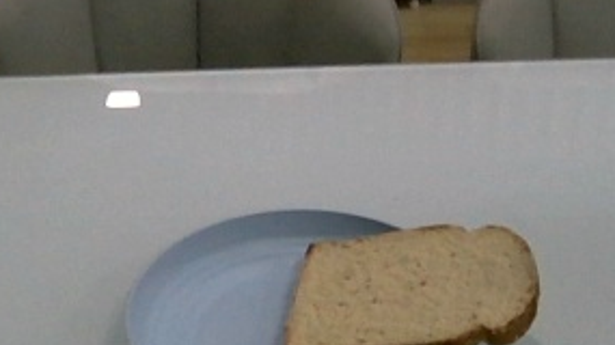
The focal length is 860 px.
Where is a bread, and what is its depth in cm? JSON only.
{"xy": [404, 300], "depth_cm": 47.1}
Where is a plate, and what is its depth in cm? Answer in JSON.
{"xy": [212, 302], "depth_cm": 52.4}
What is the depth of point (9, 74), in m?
0.993
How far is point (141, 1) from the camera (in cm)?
105.0
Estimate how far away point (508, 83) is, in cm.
82.4
